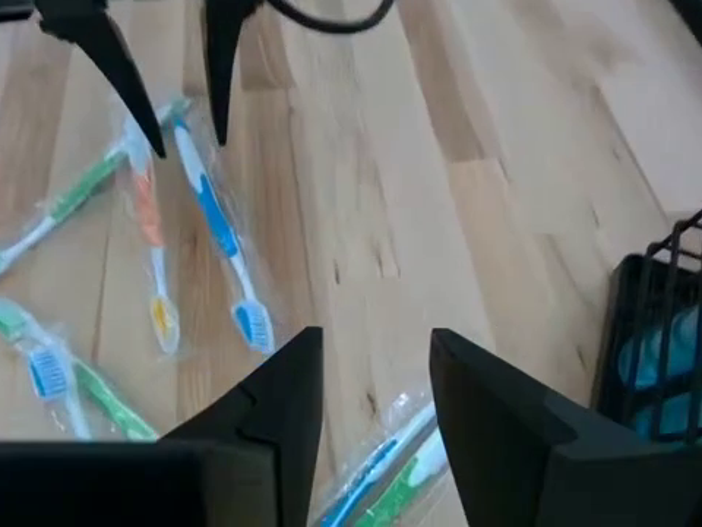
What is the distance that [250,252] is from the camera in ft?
0.94

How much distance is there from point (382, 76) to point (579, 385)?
9.78 inches

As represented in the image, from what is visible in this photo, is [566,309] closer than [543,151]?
Yes

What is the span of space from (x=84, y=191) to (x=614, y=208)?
0.34 m

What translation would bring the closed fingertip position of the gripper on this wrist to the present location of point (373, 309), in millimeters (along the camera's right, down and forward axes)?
(6, 7, 163)

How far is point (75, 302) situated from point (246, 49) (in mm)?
227

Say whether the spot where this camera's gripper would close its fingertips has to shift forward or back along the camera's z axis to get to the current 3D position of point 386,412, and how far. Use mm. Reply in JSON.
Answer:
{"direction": "forward", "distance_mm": 138}

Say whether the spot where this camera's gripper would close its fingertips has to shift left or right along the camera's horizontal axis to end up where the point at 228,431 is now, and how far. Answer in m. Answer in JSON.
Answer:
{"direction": "left", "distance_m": 0.022}

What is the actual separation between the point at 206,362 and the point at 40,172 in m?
0.18

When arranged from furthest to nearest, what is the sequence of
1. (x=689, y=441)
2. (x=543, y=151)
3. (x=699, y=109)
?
(x=699, y=109) > (x=543, y=151) > (x=689, y=441)

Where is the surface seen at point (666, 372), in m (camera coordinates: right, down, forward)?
(0.135, 0.047, 0.208)

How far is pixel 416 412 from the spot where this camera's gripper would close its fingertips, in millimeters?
150

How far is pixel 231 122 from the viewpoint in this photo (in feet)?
1.09

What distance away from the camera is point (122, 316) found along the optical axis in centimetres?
26.5

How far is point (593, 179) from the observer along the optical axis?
31.9 centimetres

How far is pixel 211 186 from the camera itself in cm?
30.6

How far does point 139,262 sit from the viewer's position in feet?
0.92

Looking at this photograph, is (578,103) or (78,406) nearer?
(78,406)

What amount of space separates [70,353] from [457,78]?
12.44 inches

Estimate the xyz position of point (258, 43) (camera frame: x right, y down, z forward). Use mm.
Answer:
(-73, -173, 370)

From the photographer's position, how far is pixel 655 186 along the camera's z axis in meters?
0.32

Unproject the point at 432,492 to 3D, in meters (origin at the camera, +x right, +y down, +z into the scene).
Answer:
(0.039, 0.110, 0.230)

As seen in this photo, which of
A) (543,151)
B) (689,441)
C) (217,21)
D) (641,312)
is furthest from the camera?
(543,151)

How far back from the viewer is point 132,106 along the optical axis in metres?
0.24

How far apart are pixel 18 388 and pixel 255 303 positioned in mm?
133

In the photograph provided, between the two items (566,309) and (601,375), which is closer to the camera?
(601,375)

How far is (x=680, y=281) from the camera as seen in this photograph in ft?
0.81
